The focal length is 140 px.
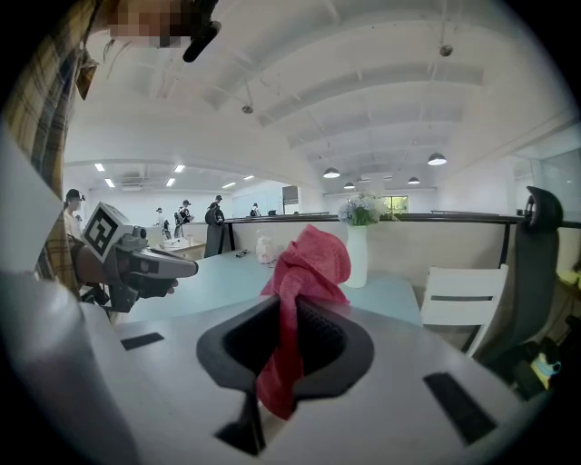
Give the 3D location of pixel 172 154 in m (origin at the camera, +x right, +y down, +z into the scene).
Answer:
(-2.317, -1.433, 1.946)

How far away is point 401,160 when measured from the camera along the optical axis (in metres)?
3.900

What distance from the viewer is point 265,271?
2.232ft

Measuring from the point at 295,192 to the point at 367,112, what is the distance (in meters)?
3.837

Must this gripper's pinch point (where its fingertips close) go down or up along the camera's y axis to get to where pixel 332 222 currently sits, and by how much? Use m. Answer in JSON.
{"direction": "up", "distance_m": 0.082}

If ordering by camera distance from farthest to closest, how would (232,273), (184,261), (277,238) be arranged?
(277,238) > (232,273) > (184,261)

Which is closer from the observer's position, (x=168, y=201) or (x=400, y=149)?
(x=400, y=149)

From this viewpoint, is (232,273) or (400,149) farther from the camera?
(400,149)

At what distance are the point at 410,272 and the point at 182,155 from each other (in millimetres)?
3579

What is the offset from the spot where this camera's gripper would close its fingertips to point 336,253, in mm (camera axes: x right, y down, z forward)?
(48, -30, 12)

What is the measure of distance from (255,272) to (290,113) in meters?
3.910

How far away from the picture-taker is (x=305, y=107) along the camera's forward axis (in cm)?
268.5

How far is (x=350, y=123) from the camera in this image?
305.4 centimetres

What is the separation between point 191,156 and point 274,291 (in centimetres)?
335.5

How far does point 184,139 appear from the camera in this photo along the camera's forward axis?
2.033 meters

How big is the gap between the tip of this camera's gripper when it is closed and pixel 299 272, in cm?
2.2

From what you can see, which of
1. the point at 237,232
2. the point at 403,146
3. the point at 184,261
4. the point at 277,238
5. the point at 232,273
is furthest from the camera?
the point at 403,146

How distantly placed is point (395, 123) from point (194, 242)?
5113 millimetres

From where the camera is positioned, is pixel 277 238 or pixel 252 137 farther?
pixel 252 137

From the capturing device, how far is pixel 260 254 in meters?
0.754

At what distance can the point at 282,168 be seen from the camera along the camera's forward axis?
442.5 centimetres

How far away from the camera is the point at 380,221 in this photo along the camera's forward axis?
53.9 cm

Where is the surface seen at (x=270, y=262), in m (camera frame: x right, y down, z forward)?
(-0.118, 0.198, 0.767)

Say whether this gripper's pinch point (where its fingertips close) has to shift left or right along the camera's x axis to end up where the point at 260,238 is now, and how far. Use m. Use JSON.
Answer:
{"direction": "left", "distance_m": 0.174}

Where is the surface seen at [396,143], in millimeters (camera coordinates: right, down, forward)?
(3289, -2685, 3226)

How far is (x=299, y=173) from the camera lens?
5086 mm

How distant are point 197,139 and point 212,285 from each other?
319.5 cm
